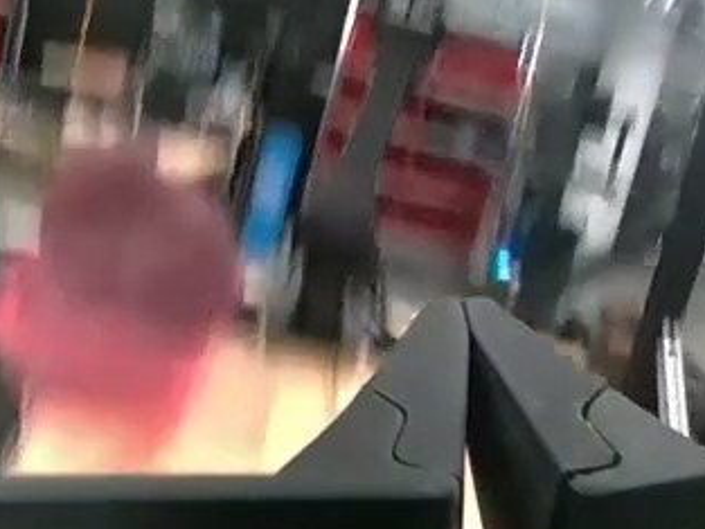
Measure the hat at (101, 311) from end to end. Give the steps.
Actual size ≈ 19.3 cm
Opposite edges: (50, 388), (187, 185)
Size in pixels = √((187 − 50)² + (388 − 185)²) = 245 px
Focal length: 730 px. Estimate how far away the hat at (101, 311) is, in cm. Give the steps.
Depth = focal length × actual size ÷ size in pixels = 730 × 19.3 ÷ 245 = 57.5 cm
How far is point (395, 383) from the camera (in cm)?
7.5
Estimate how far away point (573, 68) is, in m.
4.828
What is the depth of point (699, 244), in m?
0.779
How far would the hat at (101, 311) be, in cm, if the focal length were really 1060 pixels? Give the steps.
Depth = focal length × actual size ÷ size in pixels = 1060 × 19.3 ÷ 245 = 83.5 cm
